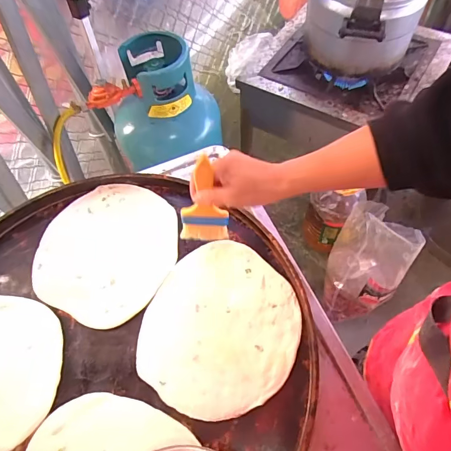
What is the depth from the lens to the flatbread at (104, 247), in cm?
59.4
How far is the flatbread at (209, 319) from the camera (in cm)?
52.2
